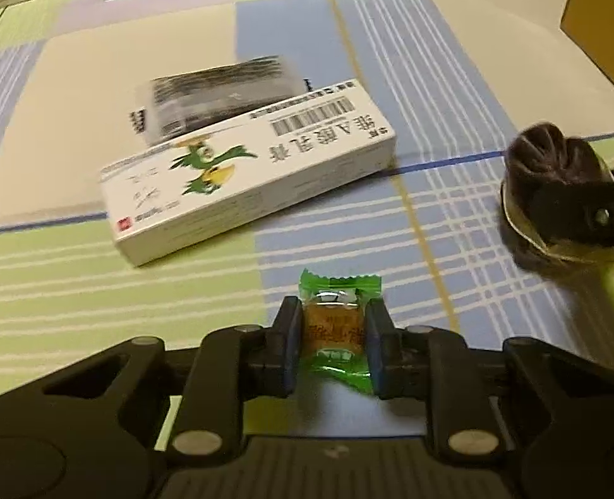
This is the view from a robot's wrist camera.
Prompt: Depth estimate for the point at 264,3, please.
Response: Roughly 30.4 cm.

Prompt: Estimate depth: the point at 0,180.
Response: Roughly 21.9 cm.

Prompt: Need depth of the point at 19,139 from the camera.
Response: Roughly 23.5 cm.

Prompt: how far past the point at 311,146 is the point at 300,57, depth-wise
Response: Roughly 7.5 cm.

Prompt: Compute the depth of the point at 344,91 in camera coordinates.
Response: Roughly 20.9 cm.

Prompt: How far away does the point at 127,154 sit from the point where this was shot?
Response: Roughly 22.8 cm.

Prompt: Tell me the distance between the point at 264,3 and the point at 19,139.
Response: Roughly 19.2 cm.

